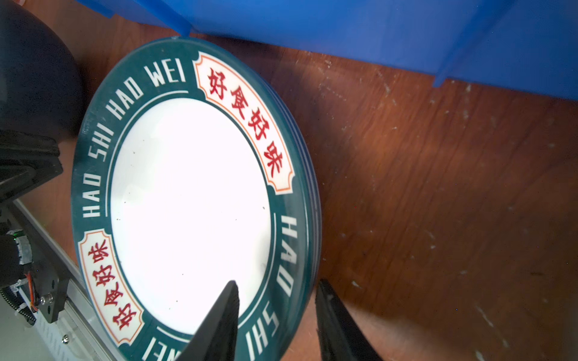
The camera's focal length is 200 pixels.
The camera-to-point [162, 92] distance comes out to 5.3 inches.
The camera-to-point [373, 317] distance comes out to 4.3 inches.
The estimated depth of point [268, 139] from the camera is 3.8 inches.
